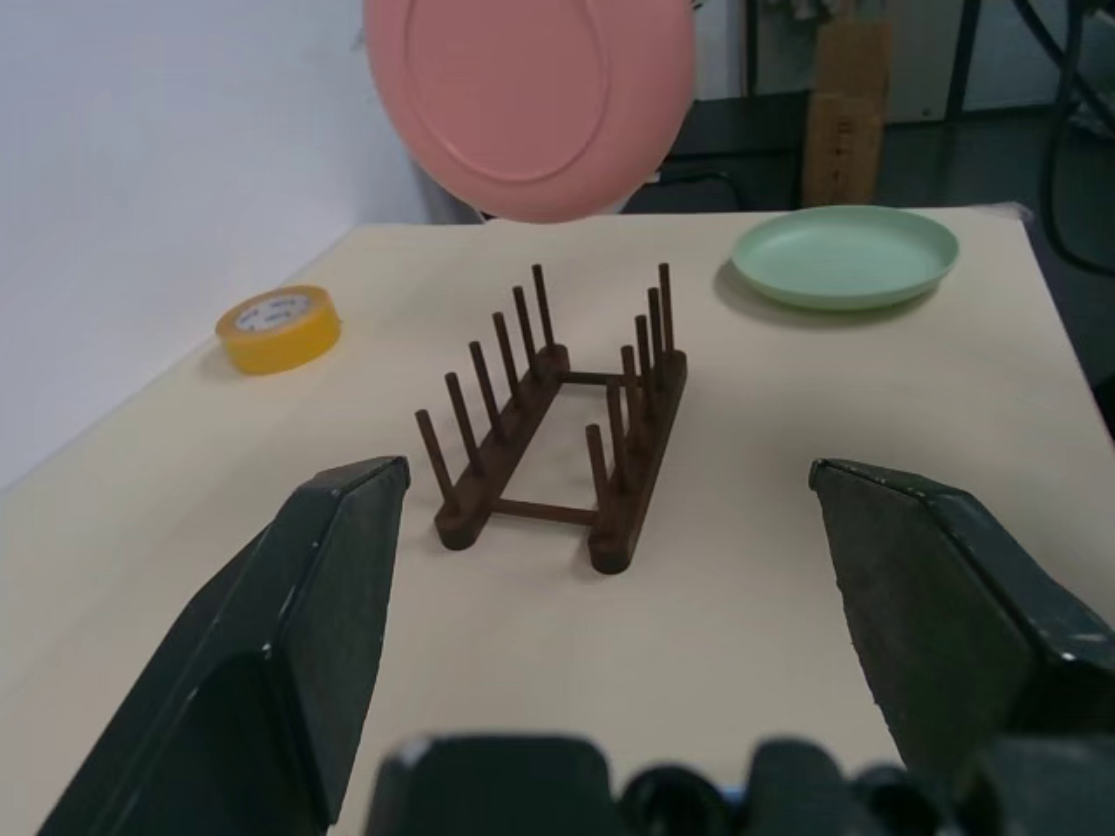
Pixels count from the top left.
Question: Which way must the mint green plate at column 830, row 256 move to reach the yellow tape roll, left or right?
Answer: left

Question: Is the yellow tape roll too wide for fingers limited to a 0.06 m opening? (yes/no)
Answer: Yes

